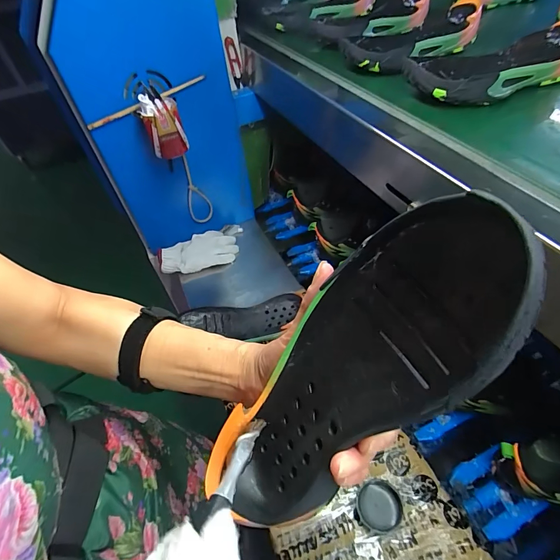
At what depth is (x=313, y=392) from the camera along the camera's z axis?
226 mm

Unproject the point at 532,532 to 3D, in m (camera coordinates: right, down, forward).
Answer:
(0.465, 0.465, 0.637)

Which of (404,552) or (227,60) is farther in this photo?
(227,60)

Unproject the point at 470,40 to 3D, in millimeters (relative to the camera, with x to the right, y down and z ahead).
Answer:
(293, -370, 539)

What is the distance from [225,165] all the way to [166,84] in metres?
0.233

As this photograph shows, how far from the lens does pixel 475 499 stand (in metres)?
0.499

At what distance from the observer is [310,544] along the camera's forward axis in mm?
455

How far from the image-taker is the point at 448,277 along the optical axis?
16.8cm

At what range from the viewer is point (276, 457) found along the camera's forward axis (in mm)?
242

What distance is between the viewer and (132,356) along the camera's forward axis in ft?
1.007

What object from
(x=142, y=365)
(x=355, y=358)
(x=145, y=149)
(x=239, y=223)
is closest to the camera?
(x=355, y=358)

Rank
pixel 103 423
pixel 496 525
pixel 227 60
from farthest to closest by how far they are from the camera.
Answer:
pixel 227 60 → pixel 496 525 → pixel 103 423

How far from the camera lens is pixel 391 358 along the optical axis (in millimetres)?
189

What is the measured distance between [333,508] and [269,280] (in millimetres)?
459

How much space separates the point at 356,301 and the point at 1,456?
0.204 meters

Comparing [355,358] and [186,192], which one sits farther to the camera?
[186,192]

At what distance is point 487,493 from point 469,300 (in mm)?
501

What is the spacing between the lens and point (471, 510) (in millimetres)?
494

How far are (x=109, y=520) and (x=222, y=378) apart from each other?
0.147 m

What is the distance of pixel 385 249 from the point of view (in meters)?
0.192

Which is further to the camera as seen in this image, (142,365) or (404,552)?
(404,552)

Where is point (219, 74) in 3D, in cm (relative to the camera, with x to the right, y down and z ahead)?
(-12.4, -41.9, 70.8)

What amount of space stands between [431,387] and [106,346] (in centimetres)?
27.3
